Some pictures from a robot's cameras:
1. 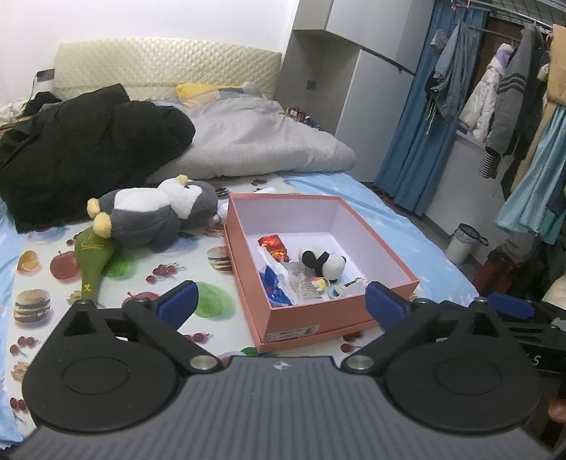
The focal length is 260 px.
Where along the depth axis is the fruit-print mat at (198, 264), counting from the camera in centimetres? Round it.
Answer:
56
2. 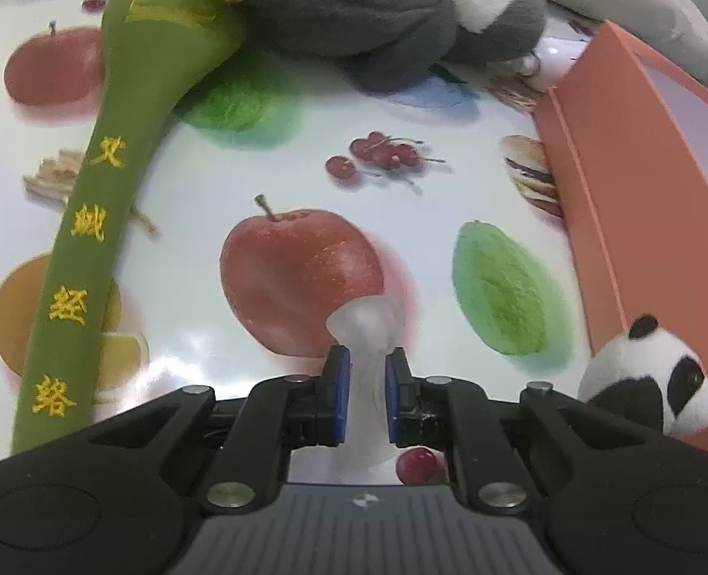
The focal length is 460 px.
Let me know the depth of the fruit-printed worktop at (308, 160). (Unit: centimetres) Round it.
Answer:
27
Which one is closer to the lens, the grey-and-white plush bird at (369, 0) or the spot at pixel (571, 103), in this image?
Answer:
grey-and-white plush bird at (369, 0)
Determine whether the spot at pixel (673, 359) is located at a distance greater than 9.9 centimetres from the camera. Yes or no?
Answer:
yes
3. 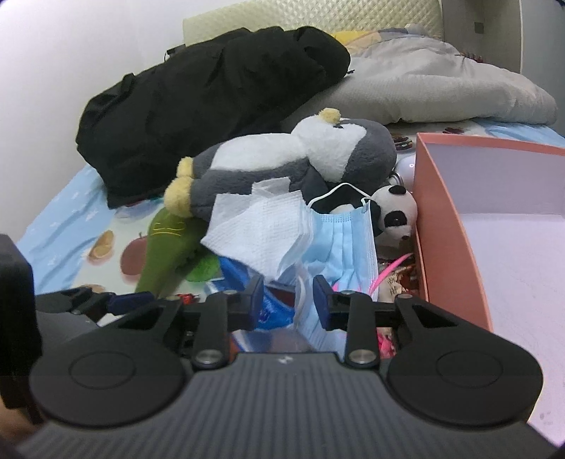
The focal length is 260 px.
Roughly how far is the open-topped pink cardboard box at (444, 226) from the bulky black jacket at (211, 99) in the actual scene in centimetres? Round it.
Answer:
45
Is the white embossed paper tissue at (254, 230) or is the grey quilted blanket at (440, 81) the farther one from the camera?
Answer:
grey quilted blanket
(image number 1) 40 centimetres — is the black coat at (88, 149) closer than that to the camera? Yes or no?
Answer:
no
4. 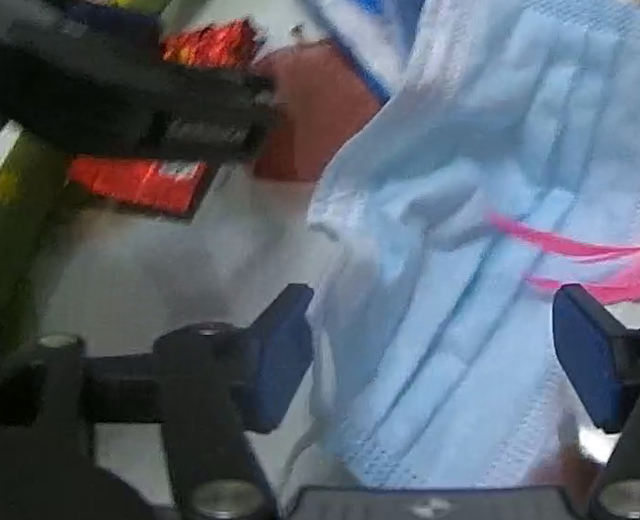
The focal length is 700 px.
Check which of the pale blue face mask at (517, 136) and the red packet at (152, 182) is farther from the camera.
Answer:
red packet
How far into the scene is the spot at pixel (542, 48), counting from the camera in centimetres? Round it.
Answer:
19
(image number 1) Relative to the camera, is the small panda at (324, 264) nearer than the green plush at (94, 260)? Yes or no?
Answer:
no
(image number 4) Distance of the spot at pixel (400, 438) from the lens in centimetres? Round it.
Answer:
19
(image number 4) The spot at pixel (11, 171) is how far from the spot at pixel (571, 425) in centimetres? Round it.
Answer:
22
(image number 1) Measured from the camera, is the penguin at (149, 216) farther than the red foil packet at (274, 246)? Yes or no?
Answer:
no
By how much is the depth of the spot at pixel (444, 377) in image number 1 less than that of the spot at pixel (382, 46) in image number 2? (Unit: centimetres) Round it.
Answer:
24
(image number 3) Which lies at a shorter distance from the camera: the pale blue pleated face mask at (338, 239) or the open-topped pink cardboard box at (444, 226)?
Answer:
open-topped pink cardboard box
